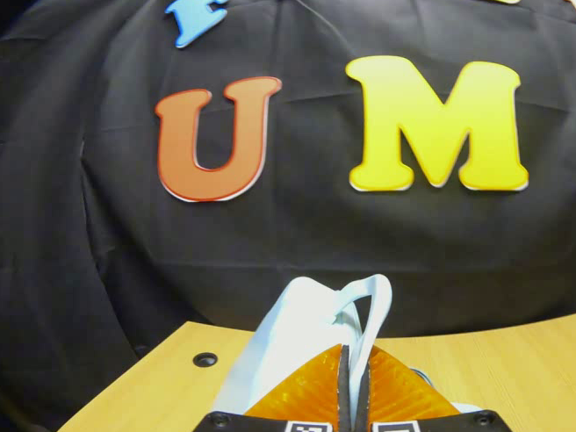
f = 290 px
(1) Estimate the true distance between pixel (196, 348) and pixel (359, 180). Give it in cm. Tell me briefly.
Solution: About 51.8 centimetres, straight-line.
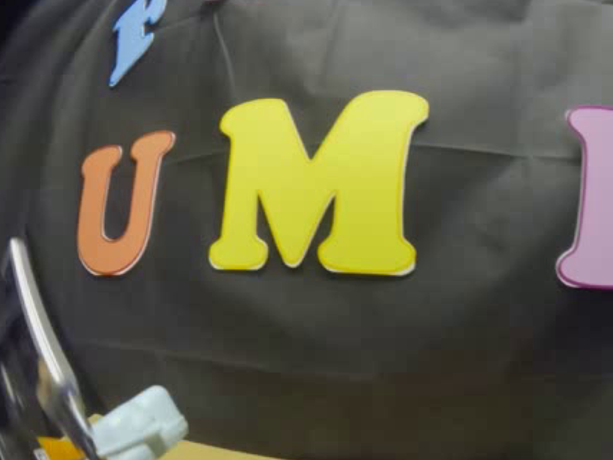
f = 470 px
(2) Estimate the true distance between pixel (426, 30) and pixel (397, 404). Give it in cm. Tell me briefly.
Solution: About 73.7 centimetres, straight-line.
